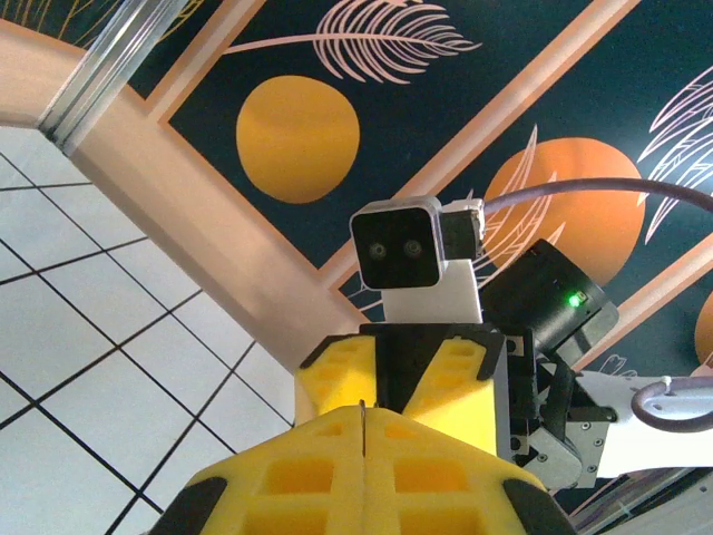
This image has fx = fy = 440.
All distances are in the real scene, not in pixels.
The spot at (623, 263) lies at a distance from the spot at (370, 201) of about 14.9 in.
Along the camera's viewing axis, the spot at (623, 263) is 24.9 in out.
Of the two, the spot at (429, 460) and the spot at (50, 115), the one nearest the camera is the spot at (429, 460).
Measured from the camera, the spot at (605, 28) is 22.1 in away.
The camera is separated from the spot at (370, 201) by 25.3 in.
